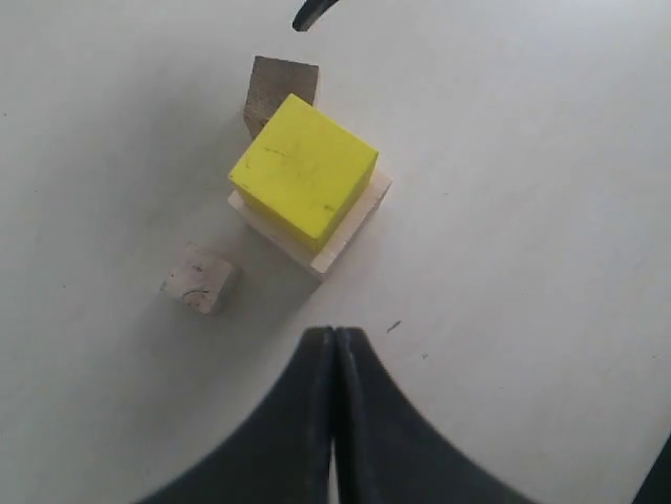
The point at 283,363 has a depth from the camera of 40 centimetres.
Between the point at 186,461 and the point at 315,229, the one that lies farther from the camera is the point at 186,461.
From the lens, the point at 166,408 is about 39 centimetres away.
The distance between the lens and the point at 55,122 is 42 centimetres.
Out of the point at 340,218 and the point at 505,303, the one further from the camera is the point at 505,303.
